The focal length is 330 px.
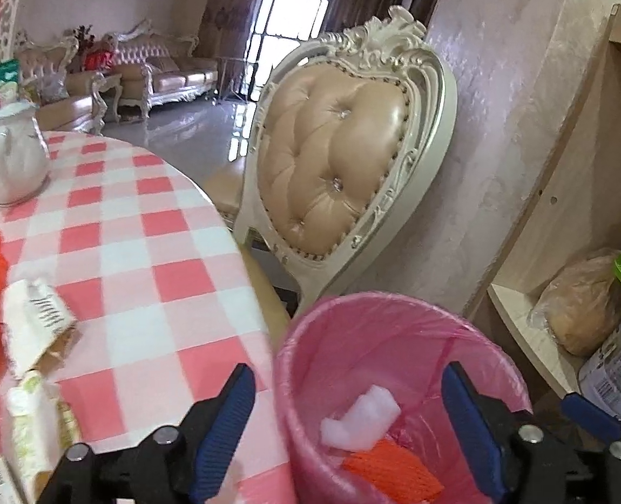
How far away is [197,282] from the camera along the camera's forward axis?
0.314m

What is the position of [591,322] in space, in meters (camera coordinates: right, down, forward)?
(0.312, 0.072, 0.266)

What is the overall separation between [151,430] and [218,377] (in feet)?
0.223

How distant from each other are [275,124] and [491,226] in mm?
494

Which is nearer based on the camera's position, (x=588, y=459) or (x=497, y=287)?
(x=588, y=459)

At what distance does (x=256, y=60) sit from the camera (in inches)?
189.16

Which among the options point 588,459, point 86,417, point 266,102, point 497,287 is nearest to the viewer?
point 588,459

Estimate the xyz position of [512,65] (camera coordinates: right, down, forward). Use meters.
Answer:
(0.255, -0.259, 0.330)

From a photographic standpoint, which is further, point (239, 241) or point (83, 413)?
point (239, 241)

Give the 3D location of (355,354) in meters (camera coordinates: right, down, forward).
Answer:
(0.050, 0.116, 0.364)

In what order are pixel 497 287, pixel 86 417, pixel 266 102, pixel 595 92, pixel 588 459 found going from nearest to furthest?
pixel 588 459
pixel 86 417
pixel 595 92
pixel 497 287
pixel 266 102

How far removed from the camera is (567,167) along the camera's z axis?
285 millimetres

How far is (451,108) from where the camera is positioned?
0.405m

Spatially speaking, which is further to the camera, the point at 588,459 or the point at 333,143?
the point at 333,143

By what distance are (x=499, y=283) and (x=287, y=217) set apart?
0.417 m

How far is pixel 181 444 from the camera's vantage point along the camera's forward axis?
69mm

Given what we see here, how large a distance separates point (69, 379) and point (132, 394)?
5.7 centimetres

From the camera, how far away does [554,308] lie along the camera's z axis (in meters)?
0.312

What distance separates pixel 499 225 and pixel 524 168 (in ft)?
0.267

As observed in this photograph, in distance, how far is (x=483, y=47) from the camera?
44.0 cm

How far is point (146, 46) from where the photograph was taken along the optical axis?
11.570 ft

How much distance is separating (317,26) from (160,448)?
5644mm

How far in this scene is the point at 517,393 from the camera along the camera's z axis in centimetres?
25.2
